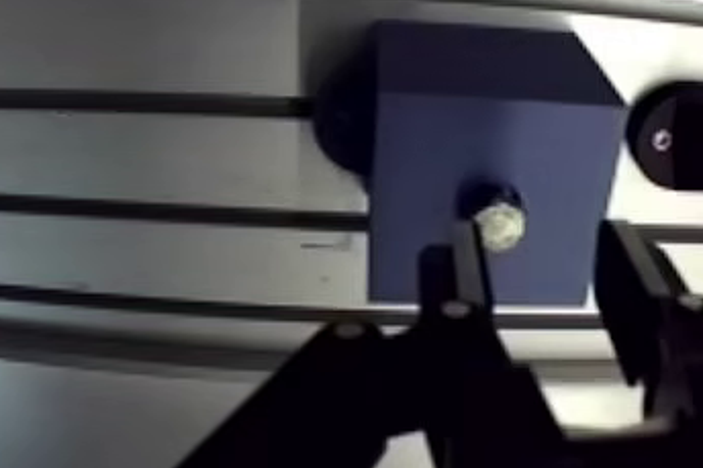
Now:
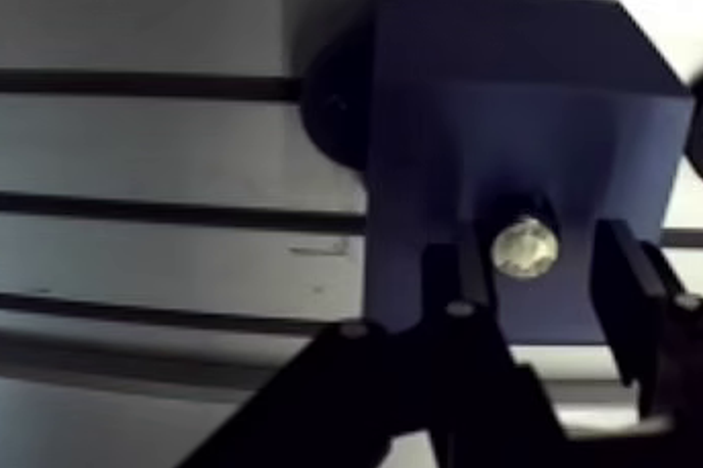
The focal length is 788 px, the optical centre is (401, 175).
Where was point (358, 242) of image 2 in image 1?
[361, 238]
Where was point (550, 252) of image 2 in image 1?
[518, 230]
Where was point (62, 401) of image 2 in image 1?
[91, 385]
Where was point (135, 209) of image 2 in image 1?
[164, 211]
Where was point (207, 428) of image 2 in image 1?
[222, 406]
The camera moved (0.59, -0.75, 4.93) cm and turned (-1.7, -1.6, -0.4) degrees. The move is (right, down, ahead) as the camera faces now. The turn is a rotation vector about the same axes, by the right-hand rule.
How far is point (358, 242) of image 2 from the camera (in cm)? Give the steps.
Match in image 1: (361, 238)
Lens distortion: small
With the camera's turn undone = (361, 238) rotated by (1.7, 1.6, 0.4) degrees = (383, 214)
Disparity in y = 214 - 242 = -28 px
Pixels from centre = 214 - 175 = 39 px
Depth = (focal length × move down - pixels from centre × move ahead) / disparity = (788 × (-0.75) - 39 × 4.93) / (-28) = (-591 - 192.27) / (-28) = -783.27 / (-28) = 28.0 cm
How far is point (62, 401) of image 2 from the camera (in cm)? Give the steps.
Match in image 1: (91, 385)
Lens distortion: too large to triangulate
Depth ≈ 30.4 cm
